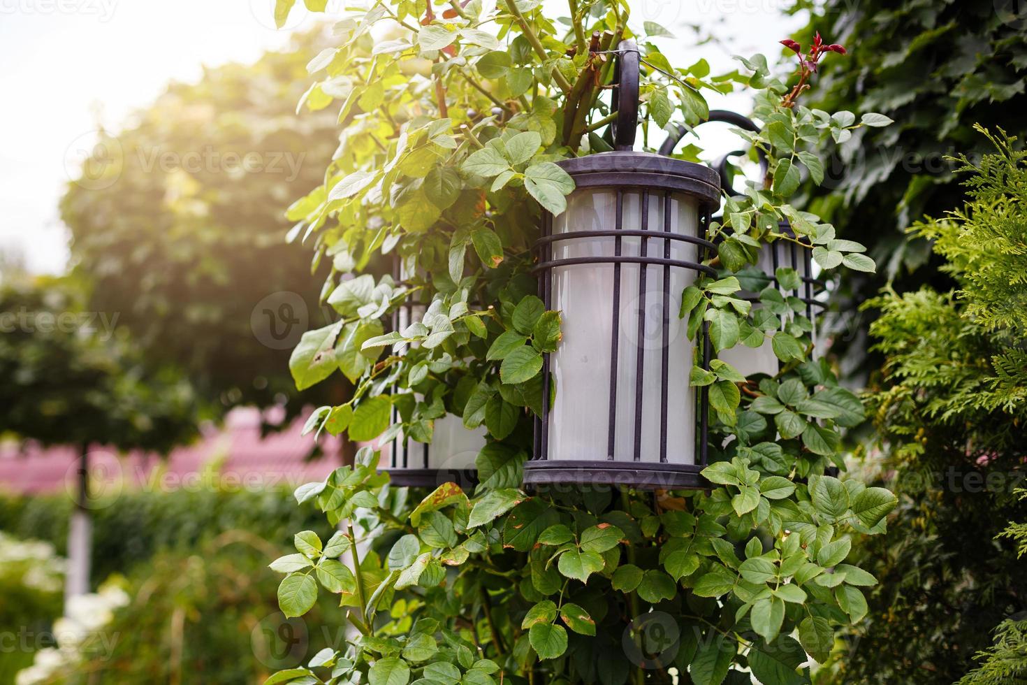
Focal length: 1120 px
The distance between the lens and the garden lantern seen at 624,315 is 1.04 m.
The thin green stem seen at 356,570 is at a depth of 1.17 m.
Seen from the camera, the curved black lamp bracket seen at 625,96 lies at a depth of 1.08 m.
A straight line from the thin green stem seen at 356,570 to the lantern top cap seen at 645,175 would be 0.50 m long.
The depth of the lantern top cap seen at 645,175 is 1.04 m.
Of pixel 938,124 and pixel 624,337, the lower depth value goes to pixel 624,337.
From the viewpoint of this photo, the black metal lantern cage seen at 648,263 is 1.04 m away.
